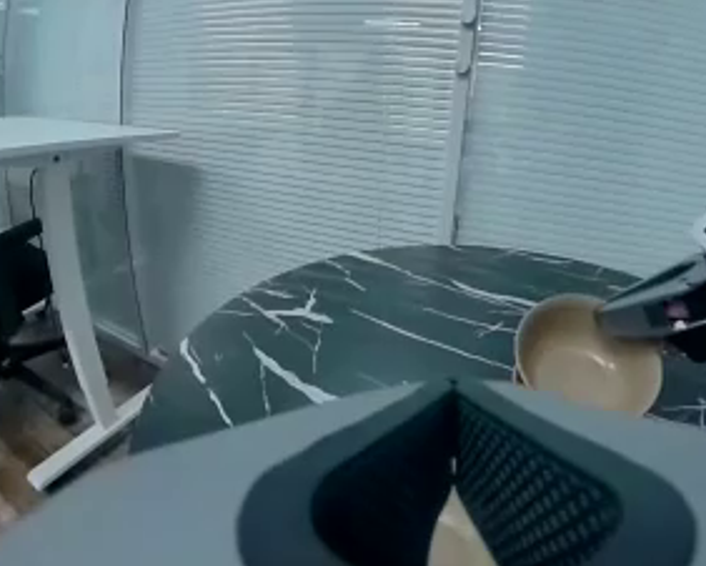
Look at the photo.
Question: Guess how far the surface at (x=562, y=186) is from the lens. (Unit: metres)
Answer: 0.700

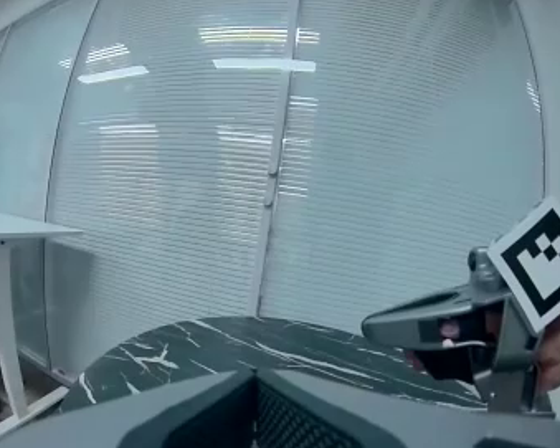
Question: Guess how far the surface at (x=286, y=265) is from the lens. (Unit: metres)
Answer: 0.843

